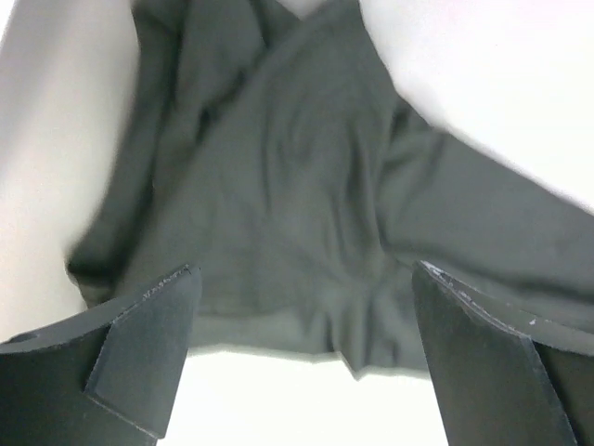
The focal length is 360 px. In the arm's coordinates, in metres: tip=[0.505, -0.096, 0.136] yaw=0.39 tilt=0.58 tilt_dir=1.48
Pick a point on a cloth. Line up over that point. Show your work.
Cloth: pixel (277, 169)
Spot straight below the gripper: (258, 195)
Offset right in the picture: about 0.014 m
Offset up in the picture: about 0.017 m
Picture right, in the arm's axes = (cos(yaw), sin(yaw)) = (cos(0.39), sin(0.39)) = (0.925, 0.380)
Picture up, in the arm's axes = (-sin(yaw), cos(yaw)) = (-0.380, 0.925)
Move = offset right * picture right + offset up * picture up = 0.014 * (0.925, 0.380) + 0.017 * (-0.380, 0.925) = (0.006, 0.021) m
Goal = tip + move = (0.505, -0.096) + (0.006, 0.021) = (0.511, -0.075) m
Length of the move = sqrt(0.006^2 + 0.021^2) = 0.022 m
Lined up already (within 0.02 m)? 0.022 >= 0.02, so no
